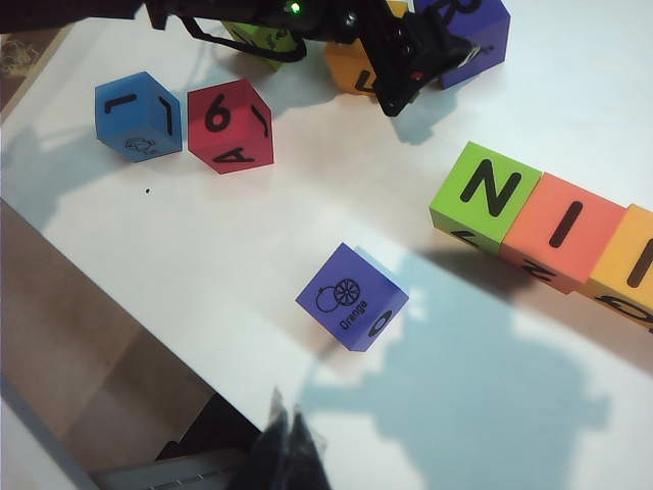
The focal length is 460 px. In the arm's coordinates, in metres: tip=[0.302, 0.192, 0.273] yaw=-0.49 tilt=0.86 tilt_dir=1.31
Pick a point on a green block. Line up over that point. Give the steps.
Green block: pixel (480, 201)
Spot straight below the gripper: (414, 393)
Error right in the picture ≈ 0.051 m
Error up in the picture ≈ 0.120 m
Picture right, in the arm's axes = (cos(yaw), sin(yaw)) = (cos(-0.49), sin(-0.49)) = (0.882, -0.471)
Picture up, in the arm's axes = (-sin(yaw), cos(yaw)) = (0.471, 0.882)
Move = error right × picture right + error up × picture up = 0.051 × (0.882, -0.471) + 0.120 × (0.471, 0.882) = (0.102, 0.082) m
Goal = tip + move = (0.302, 0.192) + (0.102, 0.082) = (0.404, 0.274) m
Length of the move = √(0.102² + 0.082²) = 0.131 m
Lined up before moving (within 0.02 m)? 0.131 ≥ 0.02, so no
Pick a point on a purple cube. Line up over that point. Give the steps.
Purple cube: pixel (348, 296)
Spot straight below the gripper: (414, 393)
Error right in the picture ≈ -0.037 m
Error up in the picture ≈ 0.062 m
Picture right, in the arm's axes = (cos(yaw), sin(yaw)) = (cos(-0.49), sin(-0.49)) = (0.882, -0.471)
Picture up, in the arm's axes = (-sin(yaw), cos(yaw)) = (0.471, 0.882)
Move = error right × picture right + error up × picture up = -0.037 × (0.882, -0.471) + 0.062 × (0.471, 0.882) = (-0.003, 0.072) m
Goal = tip + move = (0.302, 0.192) + (-0.003, 0.072) = (0.299, 0.264) m
Length of the move = √((-0.003)² + 0.072²) = 0.072 m
Lined up before moving (within 0.02 m)? 0.072 ≥ 0.02, so no
